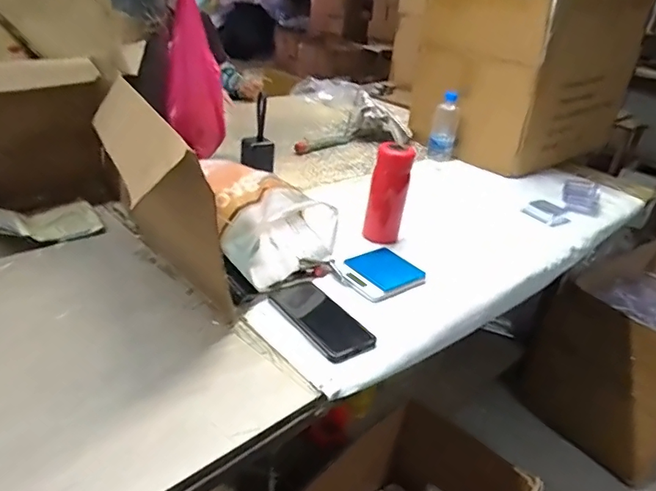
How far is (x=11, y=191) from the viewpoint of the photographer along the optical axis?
881 mm

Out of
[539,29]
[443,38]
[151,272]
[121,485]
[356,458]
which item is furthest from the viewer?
[443,38]

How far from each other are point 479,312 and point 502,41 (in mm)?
792

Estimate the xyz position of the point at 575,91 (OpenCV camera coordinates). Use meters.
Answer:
(0.636, -0.397, 1.266)

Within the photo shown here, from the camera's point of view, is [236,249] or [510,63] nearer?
[236,249]

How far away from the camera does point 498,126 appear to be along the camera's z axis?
1.32m

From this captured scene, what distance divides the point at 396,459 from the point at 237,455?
1.03 metres

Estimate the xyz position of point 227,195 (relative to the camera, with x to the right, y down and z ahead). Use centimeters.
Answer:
(-16.1, -8.1, 78.0)

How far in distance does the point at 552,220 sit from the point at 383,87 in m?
1.20

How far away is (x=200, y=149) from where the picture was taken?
0.88 meters

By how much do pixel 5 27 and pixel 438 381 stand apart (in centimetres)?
239.1

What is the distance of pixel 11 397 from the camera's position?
0.52 meters

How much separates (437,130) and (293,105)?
559 mm

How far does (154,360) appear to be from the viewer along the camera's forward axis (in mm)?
589

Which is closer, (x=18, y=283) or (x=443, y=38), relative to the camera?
(x=18, y=283)

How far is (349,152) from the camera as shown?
136.7 centimetres

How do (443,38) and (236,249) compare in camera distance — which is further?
(443,38)

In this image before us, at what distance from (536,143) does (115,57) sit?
1.03m

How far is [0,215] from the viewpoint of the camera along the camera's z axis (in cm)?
77.2

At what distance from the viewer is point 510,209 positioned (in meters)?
1.12

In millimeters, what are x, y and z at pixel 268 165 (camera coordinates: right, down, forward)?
(-121, -162, 984)

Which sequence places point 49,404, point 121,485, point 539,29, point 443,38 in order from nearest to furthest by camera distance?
1. point 121,485
2. point 49,404
3. point 539,29
4. point 443,38

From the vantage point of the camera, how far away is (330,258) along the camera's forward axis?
80.4 centimetres
